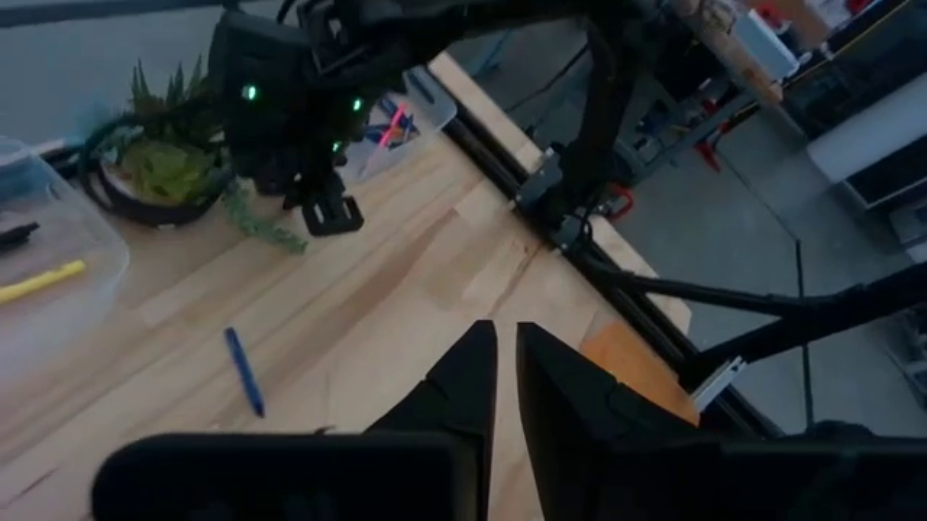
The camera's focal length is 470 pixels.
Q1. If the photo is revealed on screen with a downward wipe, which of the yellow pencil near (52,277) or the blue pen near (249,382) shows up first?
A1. the yellow pencil

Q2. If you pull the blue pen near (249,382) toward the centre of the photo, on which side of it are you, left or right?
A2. right

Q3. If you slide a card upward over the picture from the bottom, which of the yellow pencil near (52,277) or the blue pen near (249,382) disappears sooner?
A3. the blue pen

